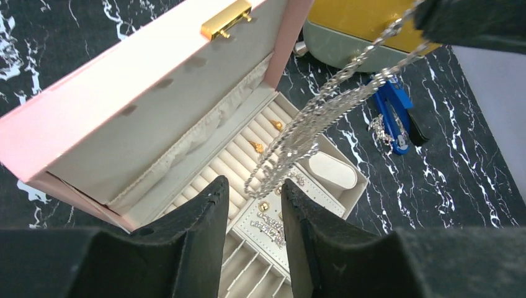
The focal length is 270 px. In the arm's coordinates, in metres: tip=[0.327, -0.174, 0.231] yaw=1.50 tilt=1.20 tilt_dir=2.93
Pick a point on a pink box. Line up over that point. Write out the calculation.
Pink box: at (103, 122)
Where the gripper would land: (196, 211)
Gap right in the picture ≈ -0.073 m
Gap up in the picture ≈ 0.017 m
Picture right, in the arm's axes = (cos(yaw), sin(yaw)) = (cos(1.50), sin(1.50)) = (0.071, 0.997)
Picture up, in the arm's axes = (-sin(yaw), cos(yaw)) = (-0.997, 0.071)
Move = gap right × picture right + gap up × picture up = -0.073 × (0.071, 0.997) + 0.017 × (-0.997, 0.071) = (-0.022, -0.072) m
New position = tip + move = (0.327, -0.174) + (-0.022, -0.072) = (0.305, -0.246) m
Distance to move = √((-0.022)² + (-0.072)²) = 0.075 m
Already lined up (within 0.02 m)? 0.075 ≥ 0.02, so no
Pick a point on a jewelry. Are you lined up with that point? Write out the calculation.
Jewelry: at (275, 123)
Where the gripper would land: (196, 211)
Gap right in the picture ≈ 0.081 m
Gap up in the picture ≈ 0.106 m
Picture right, in the arm's axes = (cos(yaw), sin(yaw)) = (cos(1.50), sin(1.50)) = (0.071, 0.997)
Picture up, in the arm's axes = (-sin(yaw), cos(yaw)) = (-0.997, 0.071)
Move = gap right × picture right + gap up × picture up = 0.081 × (0.071, 0.997) + 0.106 × (-0.997, 0.071) = (-0.100, 0.088) m
New position = tip + move = (0.327, -0.174) + (-0.100, 0.088) = (0.227, -0.086) m
Distance to move = √((-0.100)² + 0.088²) = 0.133 m
Lined up (within 0.02 m)? 0.133 ≥ 0.02, so no
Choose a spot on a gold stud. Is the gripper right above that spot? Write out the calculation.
Gold stud: at (263, 205)
Where the gripper would land: (196, 211)
Gap right in the picture ≈ 0.063 m
Gap up in the picture ≈ 0.003 m
Picture right, in the arm's axes = (cos(yaw), sin(yaw)) = (cos(1.50), sin(1.50)) = (0.071, 0.997)
Picture up, in the arm's axes = (-sin(yaw), cos(yaw)) = (-0.997, 0.071)
Move = gap right × picture right + gap up × picture up = 0.063 × (0.071, 0.997) + 0.003 × (-0.997, 0.071) = (0.001, 0.063) m
New position = tip + move = (0.327, -0.174) + (0.001, 0.063) = (0.328, -0.111) m
Distance to move = √(0.001² + 0.063²) = 0.063 m
Lined up (within 0.02 m)? 0.063 ≥ 0.02, so no
